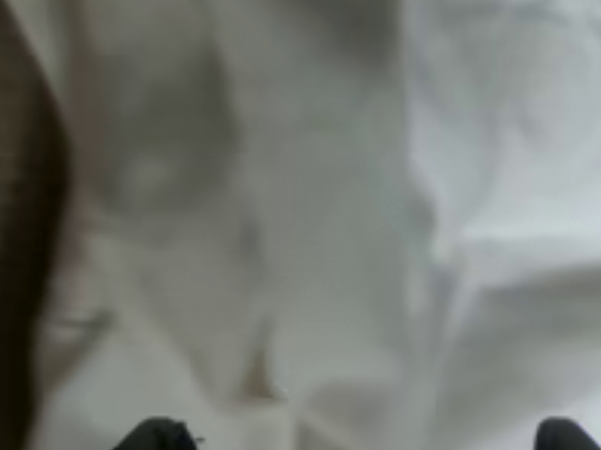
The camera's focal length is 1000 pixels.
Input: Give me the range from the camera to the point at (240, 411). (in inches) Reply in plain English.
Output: From where the picture was taken, the point at (240, 411) is about 7 in away.
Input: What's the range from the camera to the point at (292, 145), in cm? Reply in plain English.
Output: From the viewpoint of this photo, the point at (292, 145) is 17 cm away.
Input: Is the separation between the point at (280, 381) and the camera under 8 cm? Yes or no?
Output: no
